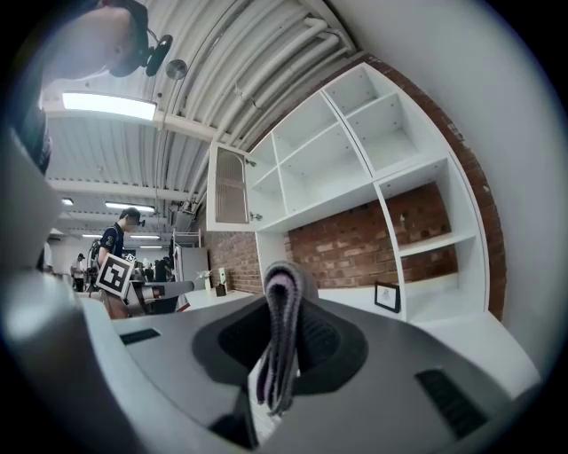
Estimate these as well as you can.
**how much farther is point (297, 231) compared to point (308, 145)
A: 0.394 meters B: 0.244 meters**
A

**Estimate the distance from the camera to point (280, 254).
A: 0.942 meters B: 0.488 meters**
A

**Depth of point (315, 180) from the viewer?
A: 0.846 meters B: 1.456 meters**
A

**Quick one: point (346, 300) or point (247, 246), which is farther out from the camera?
A: point (346, 300) B: point (247, 246)**
B

**Point (250, 181) is how far from the camera?
A: 0.924 meters B: 1.691 meters**
A

**dist point (250, 181) to point (247, 246)?
A: 1.765 meters B: 0.814 meters**
B

**Tell me the distance between point (297, 231) and point (346, 300).
A: 0.569 meters B: 0.921 meters**
A

